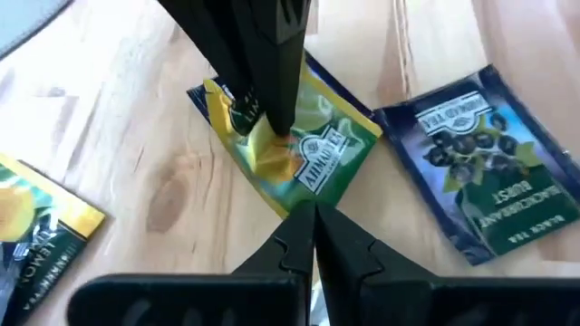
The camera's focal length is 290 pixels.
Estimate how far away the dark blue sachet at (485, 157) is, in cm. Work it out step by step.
True size ≈ 7.4 cm
Endpoints: (443, 87), (536, 239)
Apparent size = √((536 − 443)² + (239 − 87)²) = 178 px
Depth = focal length × true size / apparent size = 290 × 7.4 / 178 = 12.1 cm
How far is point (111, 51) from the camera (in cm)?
17.7
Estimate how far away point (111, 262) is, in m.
0.125
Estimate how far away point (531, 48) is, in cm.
14.9
